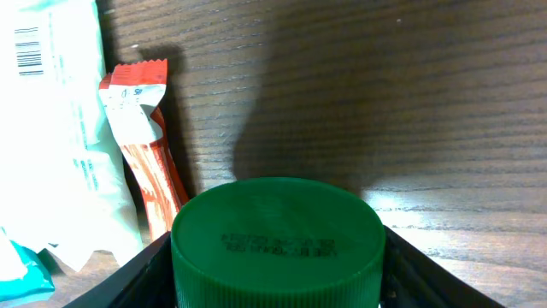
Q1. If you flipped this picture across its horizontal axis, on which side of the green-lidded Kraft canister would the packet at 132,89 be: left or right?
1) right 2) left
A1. 2

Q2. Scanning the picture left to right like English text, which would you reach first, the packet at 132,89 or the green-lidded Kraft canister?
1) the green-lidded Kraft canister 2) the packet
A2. 2

